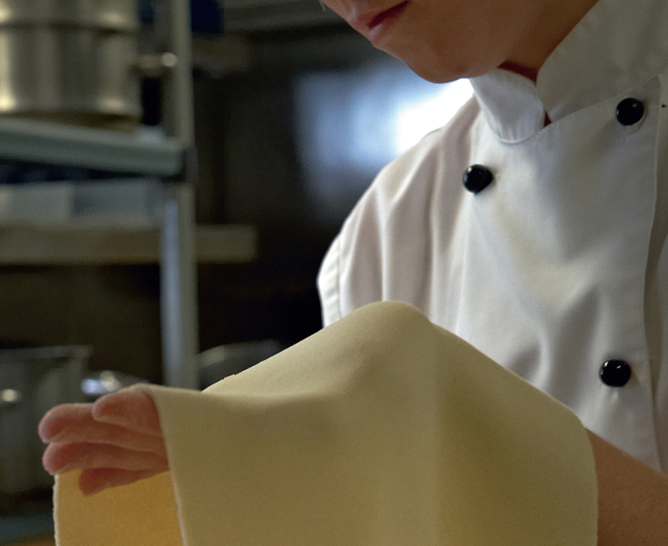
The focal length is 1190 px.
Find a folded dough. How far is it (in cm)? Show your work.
Location: (355, 455)
Edge pixels: (58, 476), (584, 436)
Apparent size = sqrt((584 - 58)**2 + (476 - 436)**2) = 528 px
Real size ~ 34.0 cm
Depth = focal length * real size / apparent size = 1190 * 34.0 / 528 = 76.6 cm
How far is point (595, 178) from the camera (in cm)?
104.7
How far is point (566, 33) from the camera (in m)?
1.04
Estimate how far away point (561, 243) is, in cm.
106.3
